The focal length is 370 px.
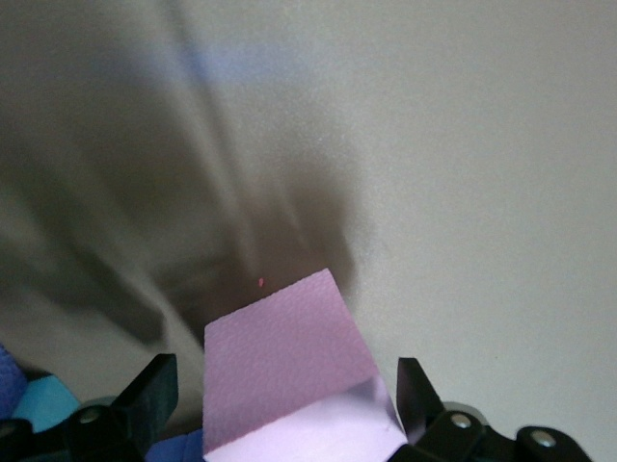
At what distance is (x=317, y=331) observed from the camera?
13.2 cm

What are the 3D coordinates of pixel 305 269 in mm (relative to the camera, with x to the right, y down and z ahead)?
(-3, 14, 159)

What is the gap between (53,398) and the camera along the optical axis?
152 mm

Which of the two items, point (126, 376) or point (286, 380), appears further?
point (126, 376)

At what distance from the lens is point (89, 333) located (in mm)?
150

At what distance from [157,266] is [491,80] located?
0.145m

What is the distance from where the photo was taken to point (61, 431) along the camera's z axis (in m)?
0.101

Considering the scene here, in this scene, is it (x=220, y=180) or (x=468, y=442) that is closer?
(x=468, y=442)

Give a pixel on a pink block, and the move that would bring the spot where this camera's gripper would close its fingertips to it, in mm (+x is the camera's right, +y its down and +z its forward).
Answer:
(288, 370), offset (3, -18, -42)

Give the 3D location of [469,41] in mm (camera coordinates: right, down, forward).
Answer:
(56, -69, 131)

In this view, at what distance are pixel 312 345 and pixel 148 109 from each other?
94mm

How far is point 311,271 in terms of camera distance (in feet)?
0.526

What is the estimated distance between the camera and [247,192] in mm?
138

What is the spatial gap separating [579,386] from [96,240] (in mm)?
299

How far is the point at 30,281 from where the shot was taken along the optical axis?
0.135 m

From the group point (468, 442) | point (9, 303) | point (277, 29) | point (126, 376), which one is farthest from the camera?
point (126, 376)

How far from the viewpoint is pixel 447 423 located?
0.339ft

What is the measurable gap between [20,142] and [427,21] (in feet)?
0.450
